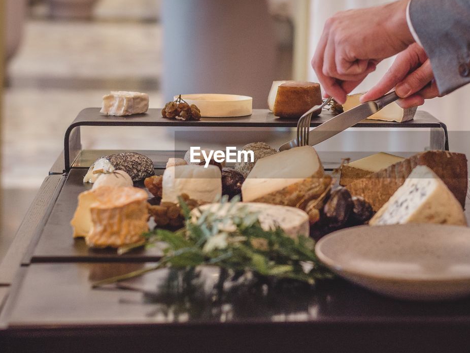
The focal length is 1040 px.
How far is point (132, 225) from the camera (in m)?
1.102
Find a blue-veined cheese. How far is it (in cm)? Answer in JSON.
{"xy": [421, 202], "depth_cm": 110.3}
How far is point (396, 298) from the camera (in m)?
0.986
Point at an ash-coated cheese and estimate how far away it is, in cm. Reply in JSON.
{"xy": [265, 216], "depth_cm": 110.1}
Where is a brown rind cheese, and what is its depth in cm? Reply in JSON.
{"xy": [401, 171], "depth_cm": 122.4}
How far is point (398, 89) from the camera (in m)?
1.398
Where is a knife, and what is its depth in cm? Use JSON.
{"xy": [344, 121], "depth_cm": 133.7}
